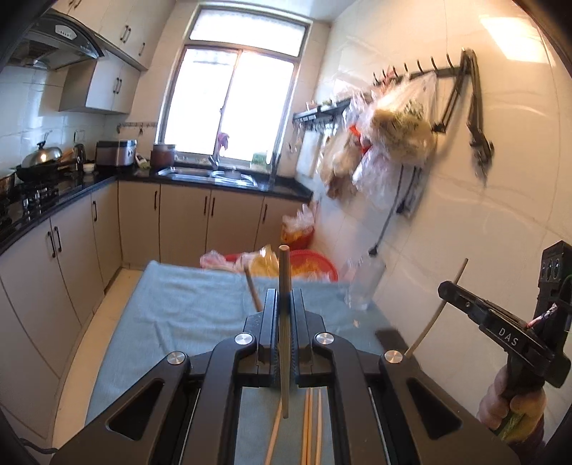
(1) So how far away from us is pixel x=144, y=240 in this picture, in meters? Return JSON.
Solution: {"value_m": 1.43}
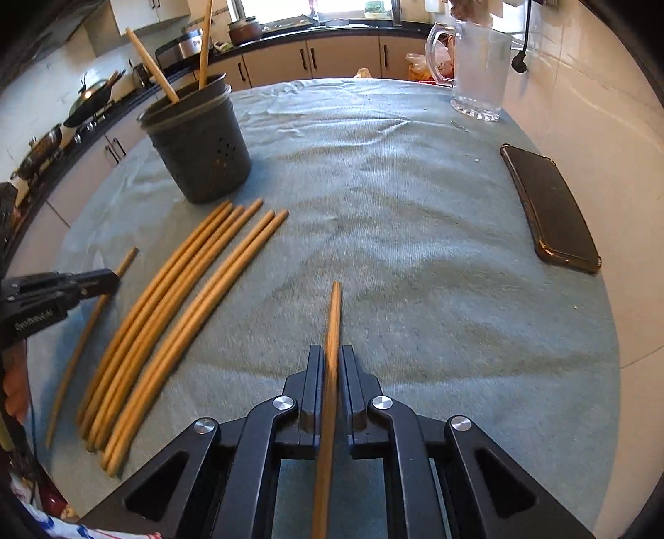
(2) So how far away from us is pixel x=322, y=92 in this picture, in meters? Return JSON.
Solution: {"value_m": 0.32}
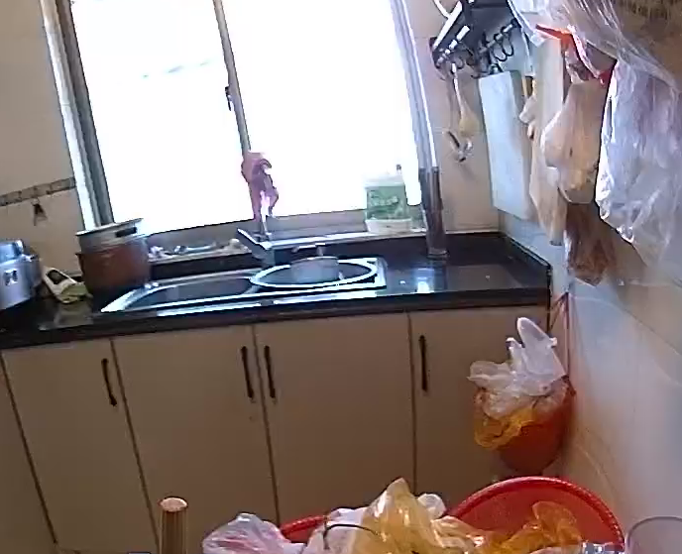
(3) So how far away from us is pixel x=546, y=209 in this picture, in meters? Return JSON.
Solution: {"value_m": 0.99}
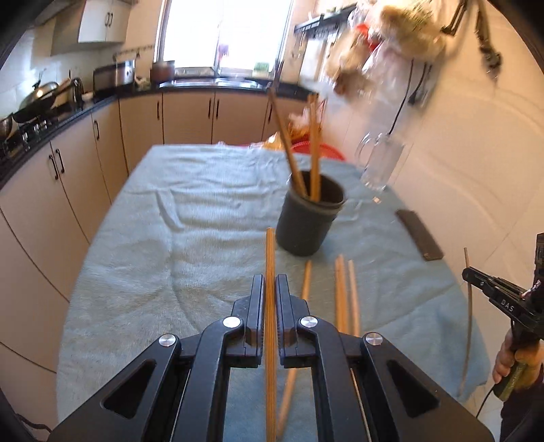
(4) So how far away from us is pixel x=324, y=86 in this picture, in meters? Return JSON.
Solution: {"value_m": 1.15}
